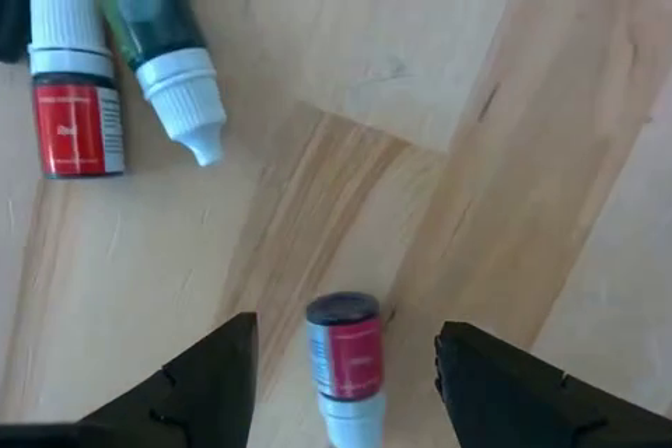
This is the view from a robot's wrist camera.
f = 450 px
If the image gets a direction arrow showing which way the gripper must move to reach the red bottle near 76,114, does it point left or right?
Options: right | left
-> left
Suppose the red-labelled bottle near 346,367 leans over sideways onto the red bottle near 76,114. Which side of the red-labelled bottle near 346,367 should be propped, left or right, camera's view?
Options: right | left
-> left
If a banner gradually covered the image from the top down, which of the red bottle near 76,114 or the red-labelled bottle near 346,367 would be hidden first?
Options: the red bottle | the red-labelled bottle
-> the red bottle
